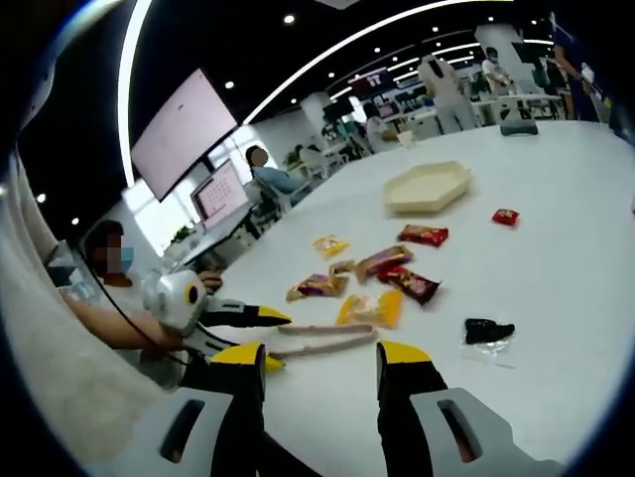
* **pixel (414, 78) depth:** 428.7 centimeters
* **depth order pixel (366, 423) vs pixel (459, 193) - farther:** pixel (459, 193)
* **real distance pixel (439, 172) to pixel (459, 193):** 14.3 centimeters
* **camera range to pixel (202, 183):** 88.7 centimeters
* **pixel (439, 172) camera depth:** 43.3 centimeters
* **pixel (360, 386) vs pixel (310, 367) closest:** pixel (360, 386)
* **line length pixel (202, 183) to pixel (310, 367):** 99.1 centimeters
